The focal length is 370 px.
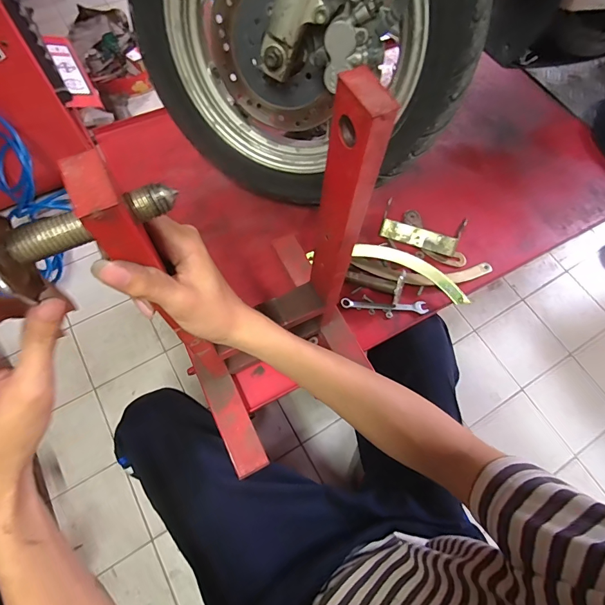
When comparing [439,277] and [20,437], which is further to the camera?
[439,277]

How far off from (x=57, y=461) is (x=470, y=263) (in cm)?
107.6

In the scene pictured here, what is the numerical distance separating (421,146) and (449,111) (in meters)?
0.052

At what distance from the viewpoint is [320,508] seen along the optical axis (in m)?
0.531

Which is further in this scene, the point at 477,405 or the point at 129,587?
the point at 477,405

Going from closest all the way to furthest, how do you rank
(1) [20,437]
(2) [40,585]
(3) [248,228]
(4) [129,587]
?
1. (1) [20,437]
2. (2) [40,585]
3. (3) [248,228]
4. (4) [129,587]

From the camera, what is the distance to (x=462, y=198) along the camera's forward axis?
0.678 meters

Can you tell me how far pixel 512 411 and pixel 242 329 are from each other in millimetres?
1011

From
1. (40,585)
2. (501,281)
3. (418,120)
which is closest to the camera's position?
(40,585)

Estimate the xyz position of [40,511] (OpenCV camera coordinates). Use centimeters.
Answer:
(-17.6, 14.0, 24.7)

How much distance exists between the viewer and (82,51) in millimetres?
1472

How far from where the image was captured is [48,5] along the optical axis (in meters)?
1.716

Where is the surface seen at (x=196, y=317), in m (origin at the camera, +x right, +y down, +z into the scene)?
(-0.074, 0.011, 0.258)

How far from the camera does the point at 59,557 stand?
0.256m

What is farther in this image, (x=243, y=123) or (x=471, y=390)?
(x=471, y=390)

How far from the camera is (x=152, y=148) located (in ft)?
2.339

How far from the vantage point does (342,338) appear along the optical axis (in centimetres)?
51.6

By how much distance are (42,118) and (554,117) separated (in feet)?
4.205

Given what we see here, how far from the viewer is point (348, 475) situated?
0.919 m

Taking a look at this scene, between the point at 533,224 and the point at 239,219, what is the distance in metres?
0.527

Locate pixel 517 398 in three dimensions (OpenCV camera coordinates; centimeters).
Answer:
(60.8, 27.0, 103.8)

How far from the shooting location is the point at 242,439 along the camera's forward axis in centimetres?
45.7

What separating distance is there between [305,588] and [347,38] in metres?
0.660
